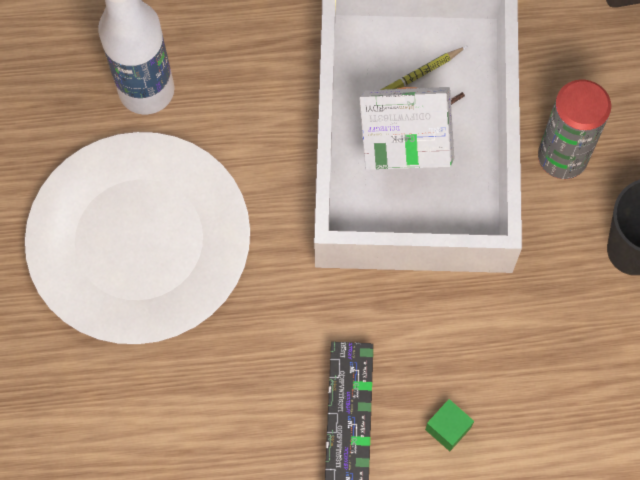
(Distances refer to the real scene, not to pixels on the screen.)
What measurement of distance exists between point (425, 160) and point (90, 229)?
351 millimetres

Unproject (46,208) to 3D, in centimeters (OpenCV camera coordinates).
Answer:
(-28.0, -3.2, 145.9)

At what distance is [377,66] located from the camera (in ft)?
4.99

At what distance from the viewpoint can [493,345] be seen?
4.664 feet

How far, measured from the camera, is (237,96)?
1514 mm

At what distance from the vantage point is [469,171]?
148.1 cm

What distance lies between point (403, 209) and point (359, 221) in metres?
0.05

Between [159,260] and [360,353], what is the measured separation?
0.23 metres

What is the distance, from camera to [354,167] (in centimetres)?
148.3

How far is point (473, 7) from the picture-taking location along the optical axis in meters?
1.52

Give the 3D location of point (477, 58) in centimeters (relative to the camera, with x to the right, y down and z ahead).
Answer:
(16.8, -19.4, 152.4)

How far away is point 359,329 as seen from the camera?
1.43 metres

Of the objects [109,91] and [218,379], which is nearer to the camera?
[218,379]

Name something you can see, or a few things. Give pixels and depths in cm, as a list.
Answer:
- pencil (424, 69): 150.9 cm
- box (407, 128): 138.5 cm

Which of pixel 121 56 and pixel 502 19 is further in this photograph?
pixel 502 19

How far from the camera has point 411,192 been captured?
1.47m

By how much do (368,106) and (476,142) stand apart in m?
0.16

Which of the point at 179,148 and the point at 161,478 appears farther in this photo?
the point at 179,148
